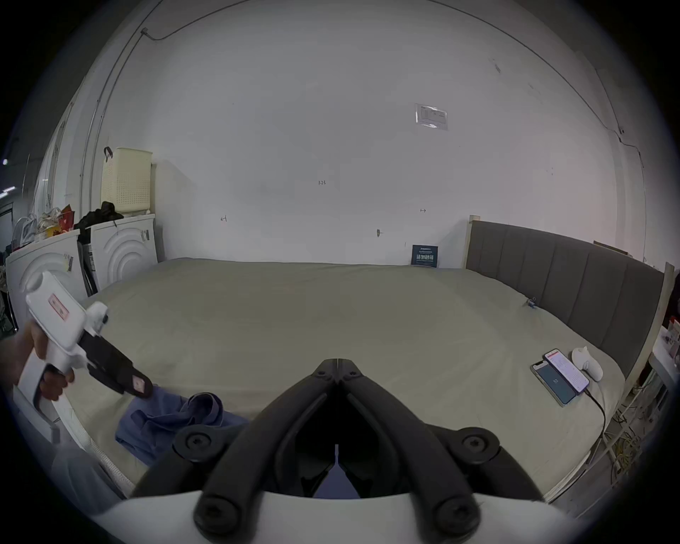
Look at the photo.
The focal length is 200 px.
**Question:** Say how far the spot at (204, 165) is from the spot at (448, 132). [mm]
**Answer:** Roughly 1599 millimeters.

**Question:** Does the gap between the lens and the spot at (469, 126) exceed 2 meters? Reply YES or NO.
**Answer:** NO.

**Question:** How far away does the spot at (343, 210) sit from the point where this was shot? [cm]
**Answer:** Roughly 111.5 centimeters.

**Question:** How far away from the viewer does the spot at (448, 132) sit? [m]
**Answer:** Roughly 0.954 meters.

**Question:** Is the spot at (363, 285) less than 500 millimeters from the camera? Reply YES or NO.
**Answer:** NO.

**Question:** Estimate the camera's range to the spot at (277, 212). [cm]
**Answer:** Roughly 111.6 centimeters.

